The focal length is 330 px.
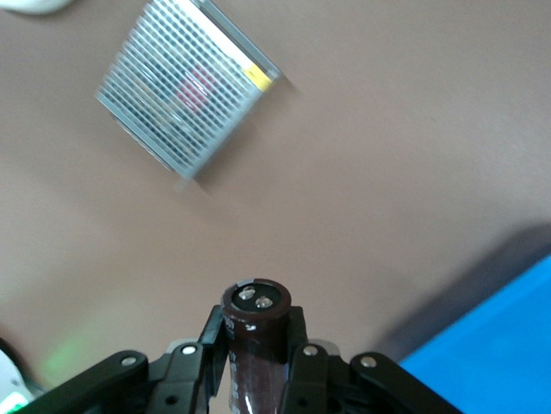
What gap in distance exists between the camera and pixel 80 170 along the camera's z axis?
34.2 cm

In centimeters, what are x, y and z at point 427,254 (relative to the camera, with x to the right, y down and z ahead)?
(13.8, 4.1, 30.7)

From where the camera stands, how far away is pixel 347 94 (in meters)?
0.27

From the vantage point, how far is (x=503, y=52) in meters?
0.24

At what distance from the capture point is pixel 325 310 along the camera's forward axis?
34.8 centimetres

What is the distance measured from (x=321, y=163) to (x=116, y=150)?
200 millimetres

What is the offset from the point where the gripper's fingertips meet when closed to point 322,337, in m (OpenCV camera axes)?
(0.058, 0.075, 0.197)

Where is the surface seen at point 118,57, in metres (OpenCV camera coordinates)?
(-0.142, -0.136, 0.294)

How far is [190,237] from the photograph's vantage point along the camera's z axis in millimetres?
346

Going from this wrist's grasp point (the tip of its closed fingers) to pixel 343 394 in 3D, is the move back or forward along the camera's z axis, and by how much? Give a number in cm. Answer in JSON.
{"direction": "back", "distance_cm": 5.8}

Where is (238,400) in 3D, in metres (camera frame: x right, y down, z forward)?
(-0.018, 0.087, 0.152)

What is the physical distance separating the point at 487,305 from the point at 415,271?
6.3 centimetres

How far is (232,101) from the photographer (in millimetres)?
253

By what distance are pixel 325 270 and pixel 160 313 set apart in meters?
0.20

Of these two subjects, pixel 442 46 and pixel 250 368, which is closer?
pixel 250 368

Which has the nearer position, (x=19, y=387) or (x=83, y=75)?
(x=83, y=75)

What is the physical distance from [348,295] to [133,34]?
0.29 m

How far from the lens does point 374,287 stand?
0.33 meters

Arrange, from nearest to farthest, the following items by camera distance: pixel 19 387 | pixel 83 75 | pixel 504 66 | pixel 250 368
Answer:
pixel 250 368
pixel 504 66
pixel 83 75
pixel 19 387

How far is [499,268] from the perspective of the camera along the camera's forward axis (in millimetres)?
299

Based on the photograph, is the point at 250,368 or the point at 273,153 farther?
the point at 273,153

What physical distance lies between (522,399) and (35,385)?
62.6 cm

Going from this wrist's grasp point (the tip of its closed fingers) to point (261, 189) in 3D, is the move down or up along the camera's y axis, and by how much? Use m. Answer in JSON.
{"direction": "up", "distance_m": 0.082}

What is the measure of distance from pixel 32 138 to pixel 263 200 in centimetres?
24.8

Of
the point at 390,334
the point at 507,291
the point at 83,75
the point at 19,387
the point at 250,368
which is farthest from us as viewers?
the point at 19,387

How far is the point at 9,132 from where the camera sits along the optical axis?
1.121 ft

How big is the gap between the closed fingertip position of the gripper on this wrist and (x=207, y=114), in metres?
0.17
